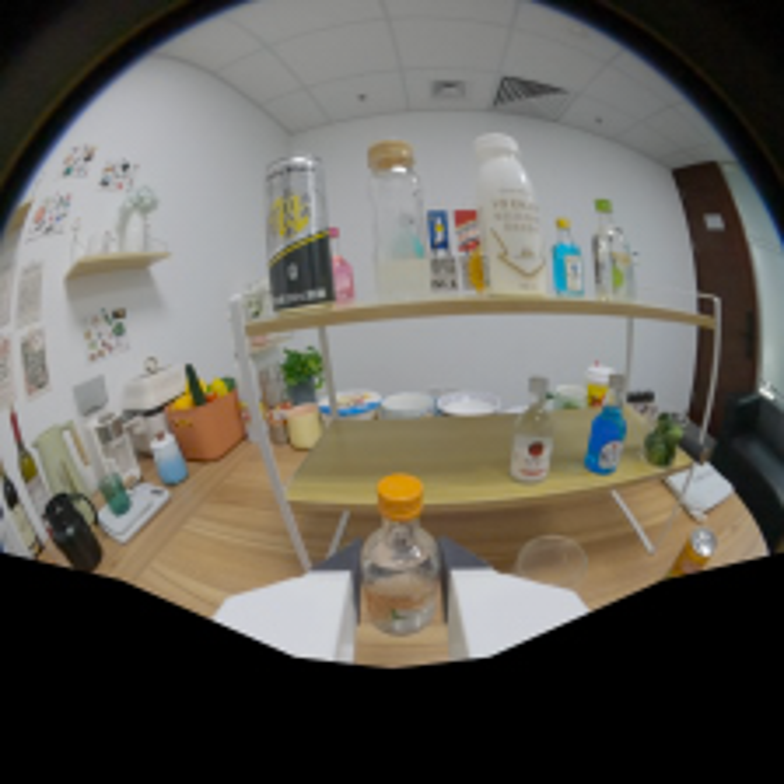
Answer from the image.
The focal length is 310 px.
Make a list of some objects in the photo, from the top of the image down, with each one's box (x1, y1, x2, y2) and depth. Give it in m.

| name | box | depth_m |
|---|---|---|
| white bottle | [476, 133, 550, 298] | 0.188 |
| clear bottle with wooden lid | [368, 140, 430, 301] | 0.198 |
| black and silver can | [266, 154, 336, 312] | 0.212 |
| clear glass liquor bottle | [592, 200, 612, 301] | 0.185 |
| blue bottle | [553, 217, 584, 298] | 0.281 |
| clear glass liquor bottle | [612, 224, 637, 301] | 0.187 |
| two-tier shelf rack | [231, 294, 721, 570] | 0.313 |
| green potted plant | [280, 346, 322, 406] | 1.441 |
| blue bottle | [584, 374, 626, 476] | 0.236 |
| white bottle | [511, 378, 553, 483] | 0.244 |
| orange basket | [164, 392, 245, 462] | 0.638 |
| blue bottle | [150, 430, 189, 486] | 0.544 |
| clear glass bowl | [514, 536, 588, 592] | 0.217 |

